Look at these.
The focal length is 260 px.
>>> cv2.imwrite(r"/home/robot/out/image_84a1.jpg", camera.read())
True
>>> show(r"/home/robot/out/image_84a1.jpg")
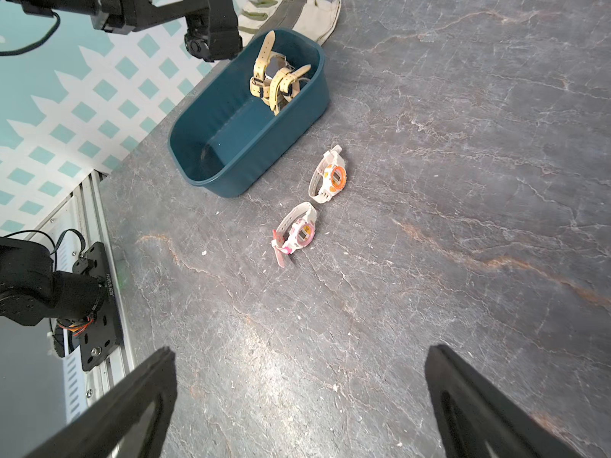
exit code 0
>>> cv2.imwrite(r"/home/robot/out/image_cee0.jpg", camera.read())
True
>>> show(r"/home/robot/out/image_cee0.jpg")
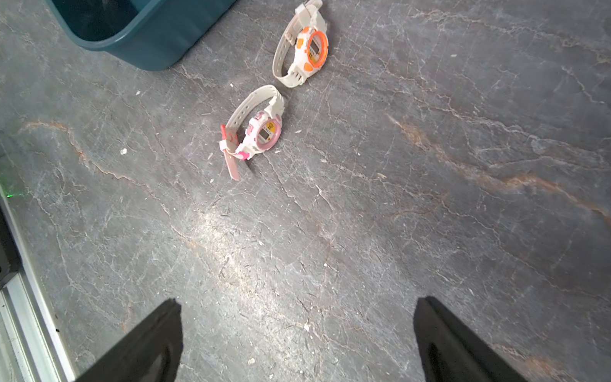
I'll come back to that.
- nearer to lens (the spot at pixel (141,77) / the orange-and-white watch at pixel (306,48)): the orange-and-white watch at pixel (306,48)
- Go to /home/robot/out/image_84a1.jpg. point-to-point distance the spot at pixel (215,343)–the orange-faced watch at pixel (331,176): 237 millimeters
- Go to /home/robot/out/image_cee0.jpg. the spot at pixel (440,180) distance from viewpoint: 199 millimeters
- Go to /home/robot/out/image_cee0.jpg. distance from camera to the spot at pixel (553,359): 182 millimeters
